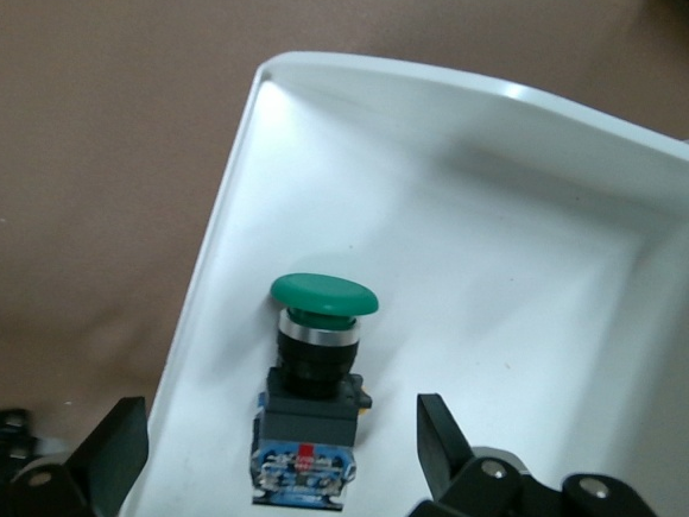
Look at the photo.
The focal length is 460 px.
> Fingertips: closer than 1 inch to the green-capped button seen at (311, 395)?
Yes.
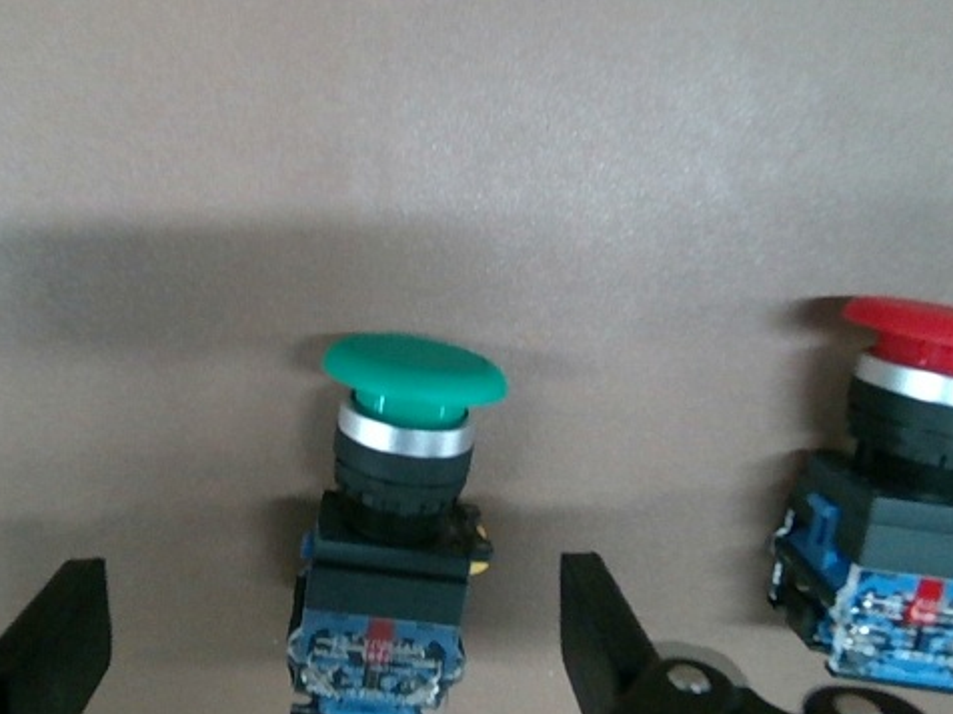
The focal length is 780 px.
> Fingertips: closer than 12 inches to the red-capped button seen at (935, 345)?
Yes.
